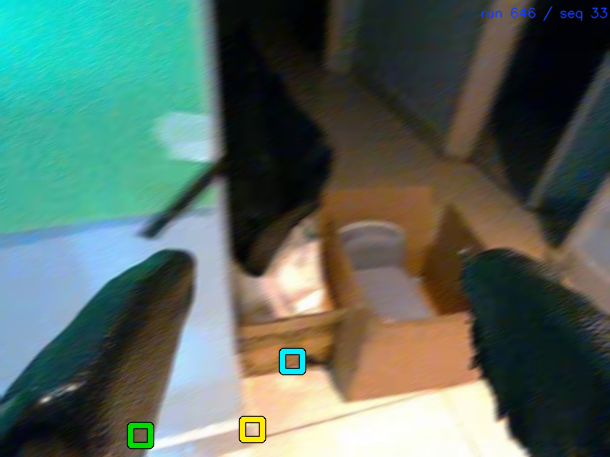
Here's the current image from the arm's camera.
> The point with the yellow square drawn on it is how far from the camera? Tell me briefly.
0.818 metres or so.
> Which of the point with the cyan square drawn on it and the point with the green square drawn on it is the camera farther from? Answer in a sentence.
The point with the cyan square drawn on it, it's more distant.
